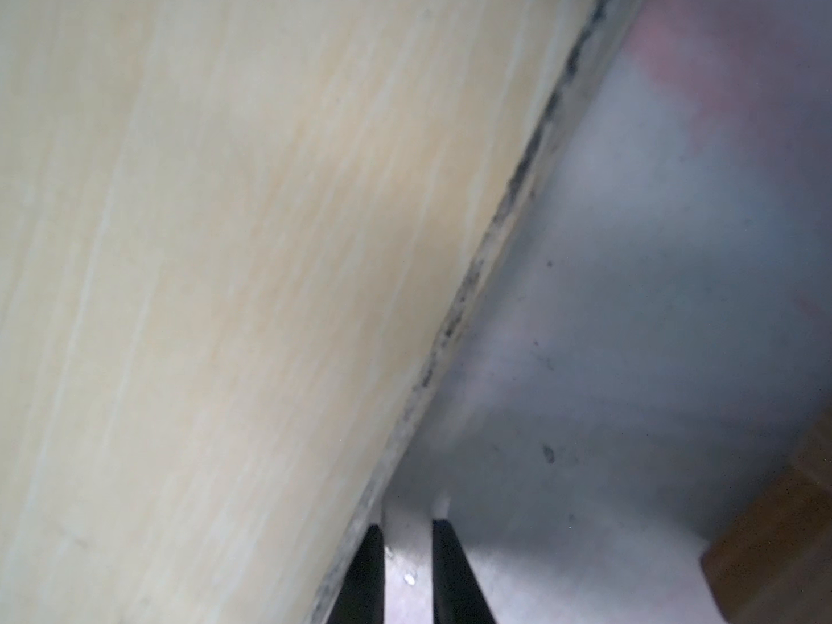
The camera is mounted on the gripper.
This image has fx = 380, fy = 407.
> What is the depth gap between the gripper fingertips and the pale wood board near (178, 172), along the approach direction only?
The pale wood board near (178, 172) is 0.6 in ahead.
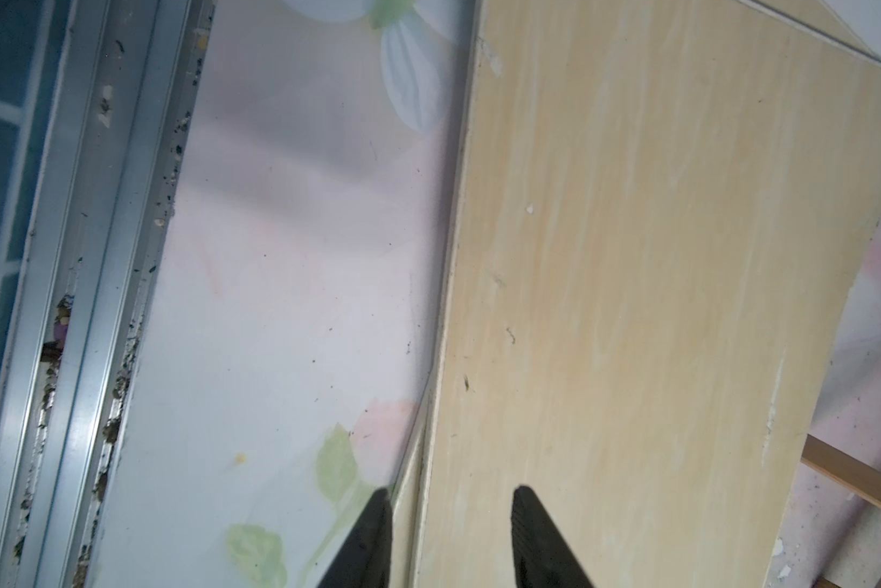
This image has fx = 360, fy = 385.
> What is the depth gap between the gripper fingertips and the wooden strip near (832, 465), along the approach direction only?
The wooden strip near (832, 465) is 4.9 in ahead.
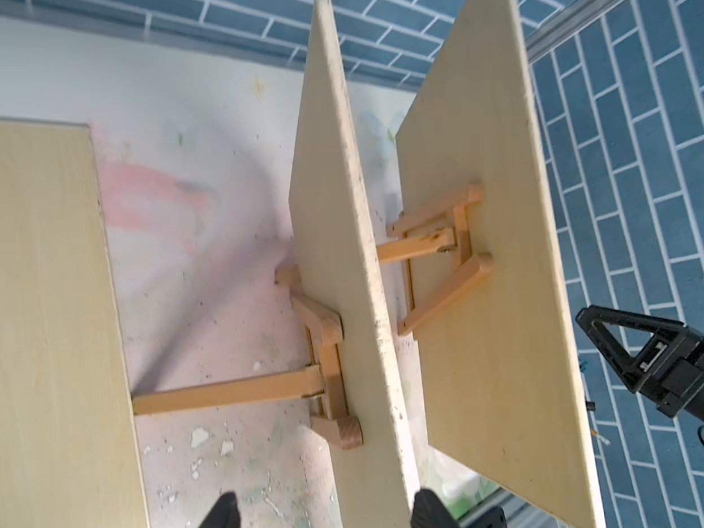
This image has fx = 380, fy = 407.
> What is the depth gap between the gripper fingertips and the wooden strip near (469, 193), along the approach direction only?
The wooden strip near (469, 193) is 12.1 in ahead.
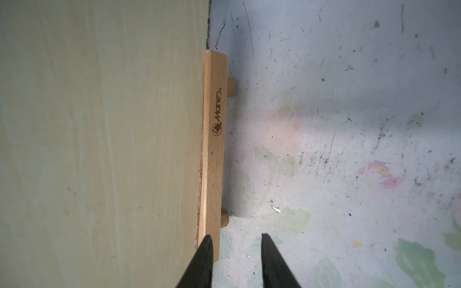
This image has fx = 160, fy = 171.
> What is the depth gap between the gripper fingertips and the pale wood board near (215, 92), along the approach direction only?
The pale wood board near (215, 92) is 3.3 in ahead.
